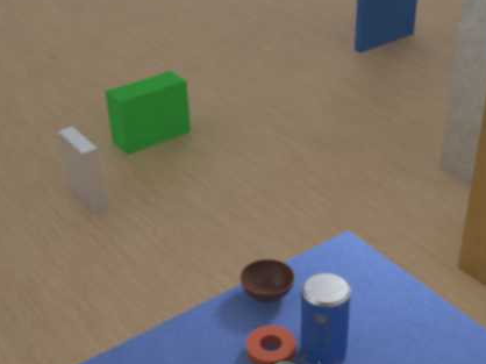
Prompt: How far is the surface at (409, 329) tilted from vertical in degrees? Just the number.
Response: 90

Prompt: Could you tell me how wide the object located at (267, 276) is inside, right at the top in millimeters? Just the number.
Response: 79

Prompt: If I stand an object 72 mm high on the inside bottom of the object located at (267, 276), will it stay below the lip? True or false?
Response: false

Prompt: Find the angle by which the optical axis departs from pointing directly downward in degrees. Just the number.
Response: 56

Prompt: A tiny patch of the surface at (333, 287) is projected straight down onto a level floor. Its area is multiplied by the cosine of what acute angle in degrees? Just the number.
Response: 0

